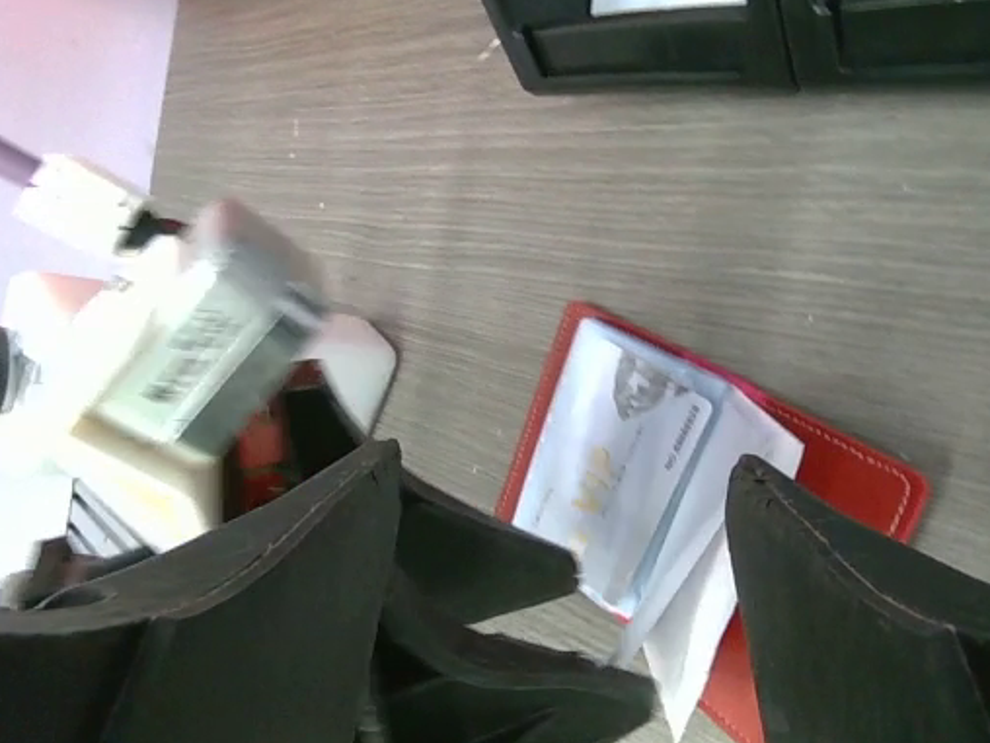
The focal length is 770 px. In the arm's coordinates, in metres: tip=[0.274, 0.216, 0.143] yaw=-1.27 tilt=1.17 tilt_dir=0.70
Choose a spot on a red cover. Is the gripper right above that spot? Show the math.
Red cover: at (864, 482)
Spot straight below the gripper: (828, 473)
Gap right in the picture ≈ 0.012 m
Gap up in the picture ≈ -0.003 m
Picture right, in the arm's axes = (cos(yaw), sin(yaw)) = (cos(-1.27), sin(-1.27)) = (0.296, -0.955)
Picture up, in the arm's axes = (-sin(yaw), cos(yaw)) = (0.955, 0.296)
Move = gap right * picture right + gap up * picture up = 0.012 * (0.296, -0.955) + (-0.003) * (0.955, 0.296) = (0.001, -0.012) m
Goal = tip + move = (0.274, 0.216) + (0.001, -0.012) = (0.275, 0.204) m
Length of the move = sqrt(0.001^2 + (-0.012)^2) = 0.012 m
Lined up (within 0.02 m)? 0.012 < 0.02, so yes
